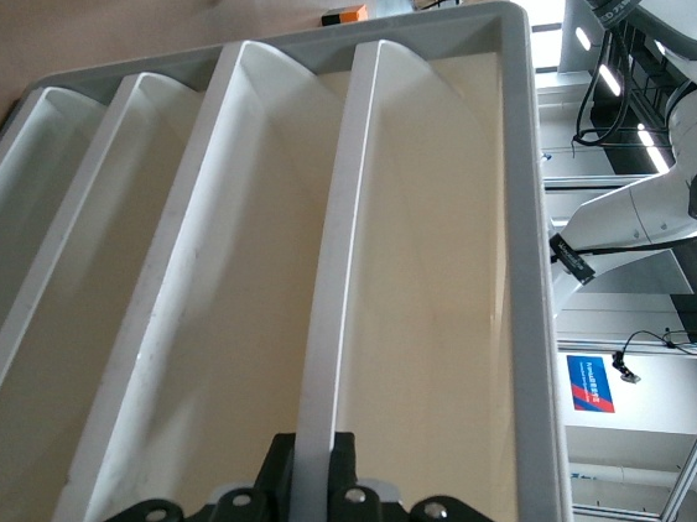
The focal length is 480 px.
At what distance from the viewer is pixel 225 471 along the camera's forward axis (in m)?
0.18

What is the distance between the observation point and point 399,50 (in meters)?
0.23

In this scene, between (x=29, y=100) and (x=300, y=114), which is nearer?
(x=300, y=114)

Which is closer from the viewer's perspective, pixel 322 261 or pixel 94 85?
pixel 322 261

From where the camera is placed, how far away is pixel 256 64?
0.24m

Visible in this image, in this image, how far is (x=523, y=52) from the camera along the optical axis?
0.21 metres

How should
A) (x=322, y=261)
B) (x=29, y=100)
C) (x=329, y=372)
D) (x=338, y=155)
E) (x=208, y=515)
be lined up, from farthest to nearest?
(x=29, y=100) > (x=338, y=155) > (x=322, y=261) > (x=329, y=372) > (x=208, y=515)

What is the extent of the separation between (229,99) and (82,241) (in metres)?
0.10

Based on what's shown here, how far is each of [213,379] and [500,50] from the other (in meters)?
0.19

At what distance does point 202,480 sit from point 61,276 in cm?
11.5

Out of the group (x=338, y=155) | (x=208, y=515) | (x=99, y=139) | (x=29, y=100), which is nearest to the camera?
(x=208, y=515)

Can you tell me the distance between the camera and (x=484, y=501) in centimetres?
27.7

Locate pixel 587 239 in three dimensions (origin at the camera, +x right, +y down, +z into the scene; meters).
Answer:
(0.350, -0.032, 0.705)

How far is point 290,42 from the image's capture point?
249mm

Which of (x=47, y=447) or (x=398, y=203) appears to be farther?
(x=398, y=203)

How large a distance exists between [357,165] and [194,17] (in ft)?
1.25

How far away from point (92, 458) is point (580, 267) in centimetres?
71.2

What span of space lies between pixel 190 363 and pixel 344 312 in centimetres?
7.0

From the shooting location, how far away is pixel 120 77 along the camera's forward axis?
275 millimetres

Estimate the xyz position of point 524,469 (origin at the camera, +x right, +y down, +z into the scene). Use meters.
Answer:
(0.047, 0.056, 0.126)

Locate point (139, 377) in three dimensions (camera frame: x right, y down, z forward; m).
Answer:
(-0.074, 0.042, 0.168)

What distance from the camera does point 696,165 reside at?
56.7cm

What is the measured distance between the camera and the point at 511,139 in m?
0.18
